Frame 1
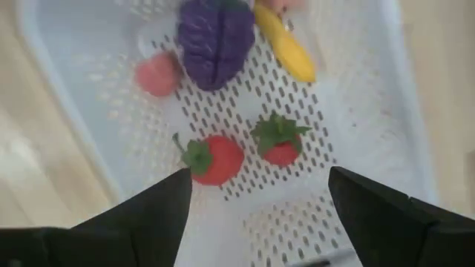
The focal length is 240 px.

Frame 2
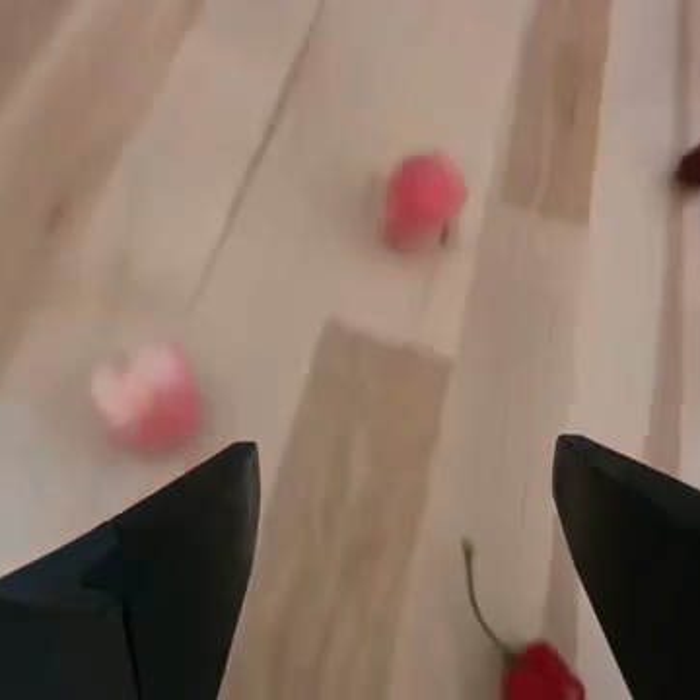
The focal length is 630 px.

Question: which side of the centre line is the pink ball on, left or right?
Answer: left

